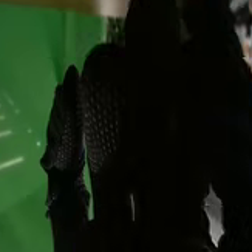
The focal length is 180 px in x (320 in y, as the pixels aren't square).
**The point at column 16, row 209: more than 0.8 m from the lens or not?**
yes

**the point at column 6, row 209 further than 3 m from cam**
no

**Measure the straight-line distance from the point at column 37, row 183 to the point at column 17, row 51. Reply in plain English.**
About 0.525 m.

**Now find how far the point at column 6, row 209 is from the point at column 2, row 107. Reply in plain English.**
Close to 0.383 m.

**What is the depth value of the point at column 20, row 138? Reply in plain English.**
I'd estimate 1.164 m.

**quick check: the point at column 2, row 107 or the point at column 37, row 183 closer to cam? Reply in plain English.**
The closer one is the point at column 2, row 107.

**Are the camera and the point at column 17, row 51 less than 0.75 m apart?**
no

